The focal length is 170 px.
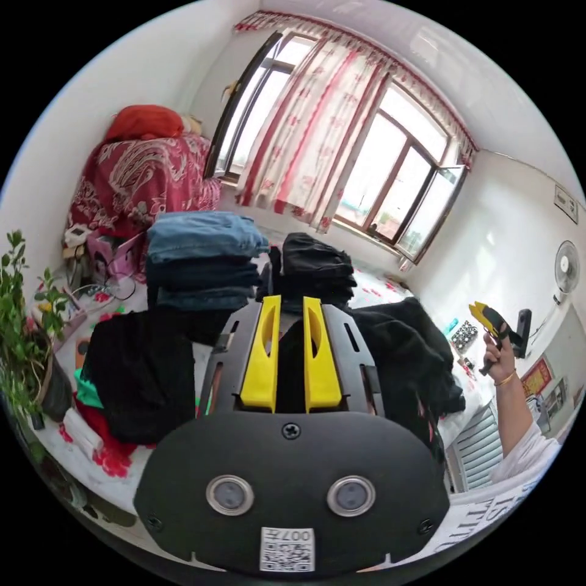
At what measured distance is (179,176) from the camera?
70.5 centimetres

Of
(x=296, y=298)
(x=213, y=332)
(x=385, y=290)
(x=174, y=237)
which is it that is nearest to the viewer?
(x=174, y=237)

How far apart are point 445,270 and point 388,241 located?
1072 mm

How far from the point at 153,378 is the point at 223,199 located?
2.018 metres

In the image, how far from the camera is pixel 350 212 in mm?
2271

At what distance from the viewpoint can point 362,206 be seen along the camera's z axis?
224.3cm

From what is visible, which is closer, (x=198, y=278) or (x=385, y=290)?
(x=198, y=278)

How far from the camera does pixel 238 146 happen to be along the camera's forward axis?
1.565 m

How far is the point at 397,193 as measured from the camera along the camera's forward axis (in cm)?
215.2

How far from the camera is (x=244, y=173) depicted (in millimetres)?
1565

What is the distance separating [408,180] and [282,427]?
3.311 metres

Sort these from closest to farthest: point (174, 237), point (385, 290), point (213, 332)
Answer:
point (174, 237), point (213, 332), point (385, 290)

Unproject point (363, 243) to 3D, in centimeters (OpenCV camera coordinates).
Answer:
(102.2, -79.9, 234.3)

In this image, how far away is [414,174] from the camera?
1.943 meters

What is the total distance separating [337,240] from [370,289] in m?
0.859

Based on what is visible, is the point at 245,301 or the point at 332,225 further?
the point at 332,225

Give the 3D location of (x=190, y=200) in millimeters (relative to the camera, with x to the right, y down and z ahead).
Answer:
(-725, -677, 960)

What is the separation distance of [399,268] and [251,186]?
8.583 ft

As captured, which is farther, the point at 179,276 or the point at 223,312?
the point at 223,312

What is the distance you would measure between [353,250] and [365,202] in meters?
0.768

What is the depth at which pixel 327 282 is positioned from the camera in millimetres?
825

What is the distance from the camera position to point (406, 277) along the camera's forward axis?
2.756 meters

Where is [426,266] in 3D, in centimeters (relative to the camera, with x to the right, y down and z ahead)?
(227.5, -53.3, 241.1)
